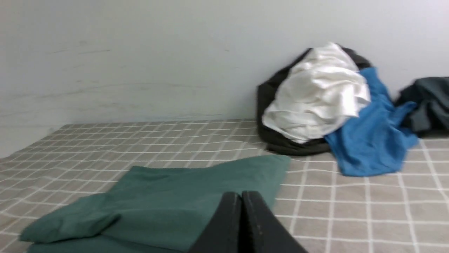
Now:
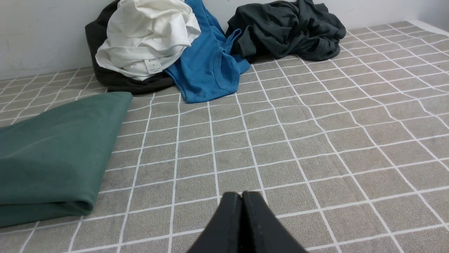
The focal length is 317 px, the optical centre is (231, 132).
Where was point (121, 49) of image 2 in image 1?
[287, 113]
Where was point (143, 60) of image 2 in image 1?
[305, 125]
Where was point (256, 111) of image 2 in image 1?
[424, 201]
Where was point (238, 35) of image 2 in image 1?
[411, 108]
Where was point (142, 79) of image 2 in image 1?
[300, 142]
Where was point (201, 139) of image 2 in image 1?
[357, 221]
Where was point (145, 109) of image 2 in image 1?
[300, 173]
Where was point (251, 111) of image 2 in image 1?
[418, 199]
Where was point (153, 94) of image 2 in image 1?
[308, 158]
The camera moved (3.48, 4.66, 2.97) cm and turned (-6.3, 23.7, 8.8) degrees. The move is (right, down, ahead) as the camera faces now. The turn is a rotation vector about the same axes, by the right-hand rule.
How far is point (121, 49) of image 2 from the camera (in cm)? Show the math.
Same point in image 1: (287, 113)
Lens distortion: small
Without the rotation = (287, 113) rotated by (6.3, -23.7, -8.8) degrees = (148, 78)
Parallax in y = 78 − 49 = 29 px
Pixels from centre = 78 − 132 = -54 px
Depth = (focal length × move down − pixels from centre × move ahead) ÷ parallax = (317 × 4.66 − (-54) × 2.97) ÷ 29 = (1477.22 − (-160.38)) ÷ 29 = 1637.6 ÷ 29 = 56.5 cm
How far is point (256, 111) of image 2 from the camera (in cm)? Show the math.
Same point in image 1: (424, 201)
Lens distortion: small
Without the rotation = (424, 201) rotated by (6.3, -23.7, -8.8) degrees = (277, 141)
Parallax in y = 141 − 111 = 30 px
Pixels from centre = 141 − 132 = 9 px
Depth = (focal length × move down − pixels from centre × move ahead) ÷ parallax = (317 × 4.66 − 9 × 2.97) ÷ 30 = (1477.22 − 26.73) ÷ 30 = 1450.49 ÷ 30 = 48.3 cm
